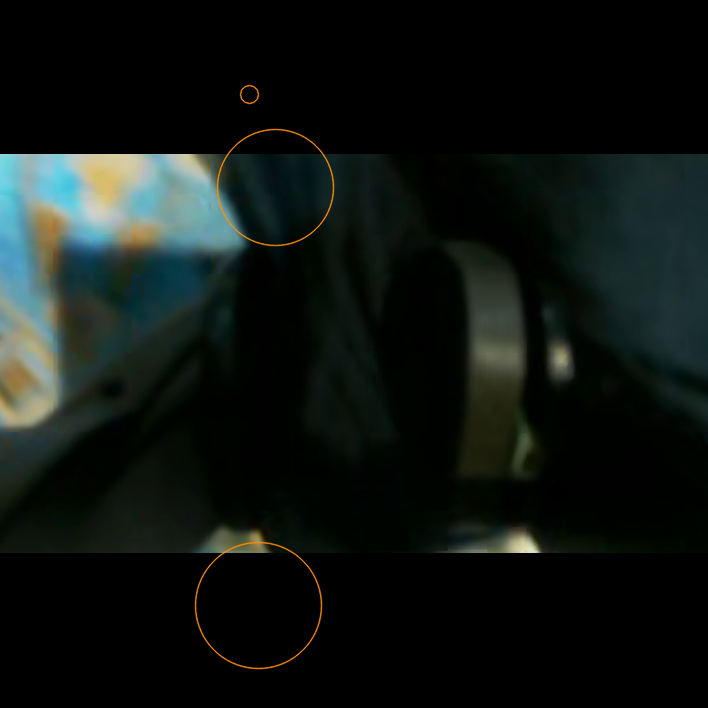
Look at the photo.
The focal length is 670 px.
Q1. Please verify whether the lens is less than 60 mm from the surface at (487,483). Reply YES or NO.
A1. NO

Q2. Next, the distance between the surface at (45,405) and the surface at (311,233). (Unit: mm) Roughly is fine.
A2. about 59 mm

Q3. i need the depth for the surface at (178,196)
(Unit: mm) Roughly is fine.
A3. about 118 mm

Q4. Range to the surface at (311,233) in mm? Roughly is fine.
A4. about 110 mm

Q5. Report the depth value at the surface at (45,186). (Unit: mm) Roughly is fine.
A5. about 117 mm

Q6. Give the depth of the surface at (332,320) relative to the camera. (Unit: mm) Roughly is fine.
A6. about 111 mm

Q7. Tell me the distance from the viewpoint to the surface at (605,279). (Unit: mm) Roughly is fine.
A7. about 116 mm

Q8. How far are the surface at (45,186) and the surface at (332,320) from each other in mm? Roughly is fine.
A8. about 55 mm

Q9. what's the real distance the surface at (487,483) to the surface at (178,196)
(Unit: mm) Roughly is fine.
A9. about 72 mm

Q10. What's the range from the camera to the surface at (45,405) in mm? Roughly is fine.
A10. about 126 mm

